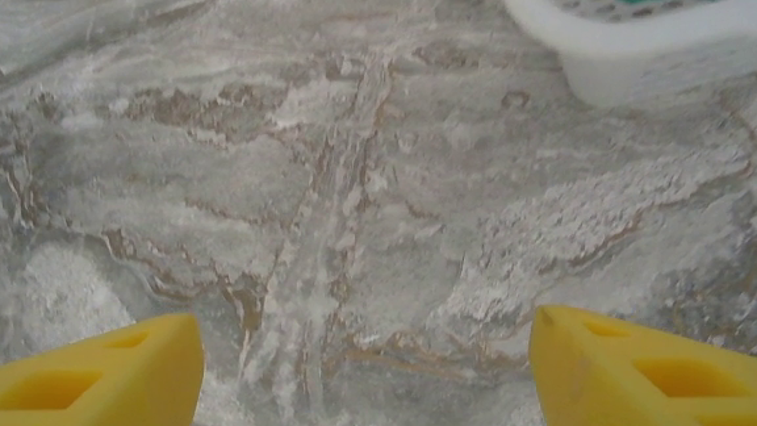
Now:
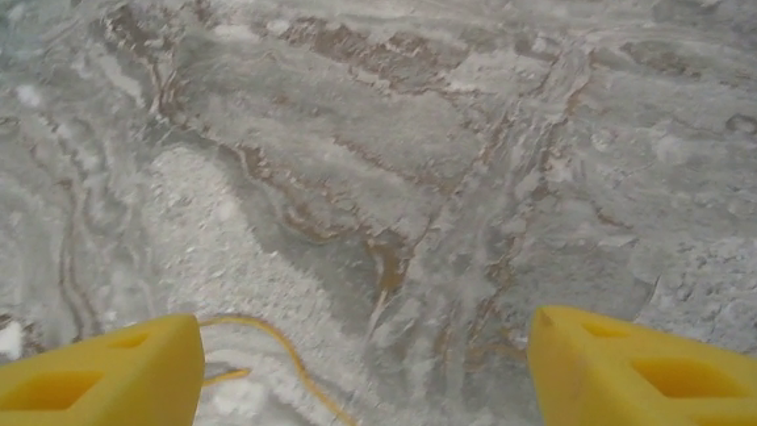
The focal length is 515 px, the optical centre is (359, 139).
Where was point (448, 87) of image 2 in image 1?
[276, 127]
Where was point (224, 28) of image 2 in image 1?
[70, 119]
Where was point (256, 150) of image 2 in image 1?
[118, 231]
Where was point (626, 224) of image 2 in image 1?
[434, 214]
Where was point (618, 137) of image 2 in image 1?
[419, 137]
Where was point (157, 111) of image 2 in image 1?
[20, 217]
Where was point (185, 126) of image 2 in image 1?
[50, 226]
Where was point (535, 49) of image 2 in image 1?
[343, 72]
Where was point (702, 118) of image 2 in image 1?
[483, 102]
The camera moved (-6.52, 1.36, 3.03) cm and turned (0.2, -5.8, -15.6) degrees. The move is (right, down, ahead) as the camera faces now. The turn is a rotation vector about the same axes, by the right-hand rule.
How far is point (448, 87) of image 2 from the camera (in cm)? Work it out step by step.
Same point in image 1: (276, 127)
Lens distortion: small
Corrected for the turn = (276, 127) rotated by (-0.2, 5.8, 15.6) degrees = (334, 114)
Parallax in x = 334 - 448 = -114 px
Pixels from centre = 334 - 359 = -25 px
Depth = (focal length · move right - pixels from centre · move ahead) / parallax = (515 · (-6.52) - (-25) · 3.03) / (-114) = (-3357.8 - (-75.75)) / (-114) = -3282.05 / (-114) = 28.8 cm
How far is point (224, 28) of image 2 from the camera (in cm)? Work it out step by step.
Same point in image 1: (70, 119)
Lens distortion: small
Corrected for the turn = (70, 119) rotated by (-0.2, 5.8, 15.6) degrees = (149, 55)
Parallax in x = 149 - 224 = -75 px
Pixels from centre = 149 - 359 = -210 px
Depth = (focal length · move right - pixels from centre · move ahead) / parallax = (515 · (-6.52) - (-210) · 3.03) / (-75) = (-3357.8 - (-636.3)) / (-75) = -2721.5 / (-75) = 36.3 cm
